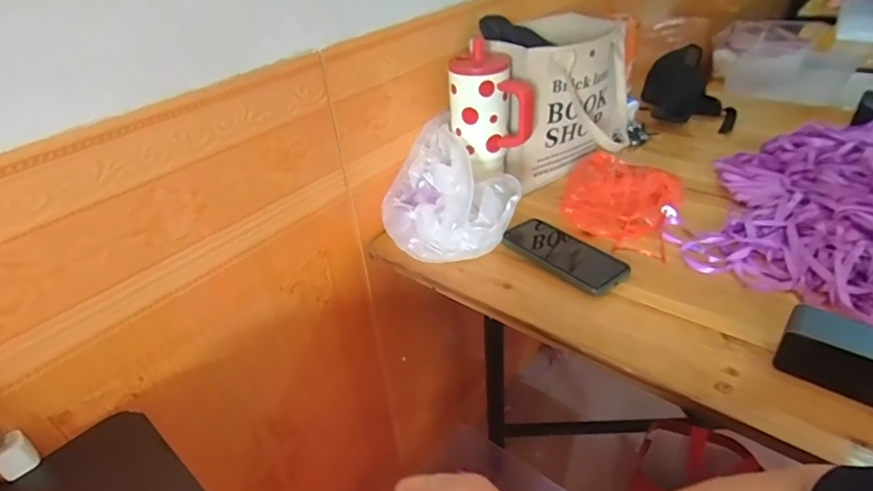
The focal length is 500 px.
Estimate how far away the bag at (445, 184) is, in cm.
69.4
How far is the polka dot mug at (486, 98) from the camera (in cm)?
71.7
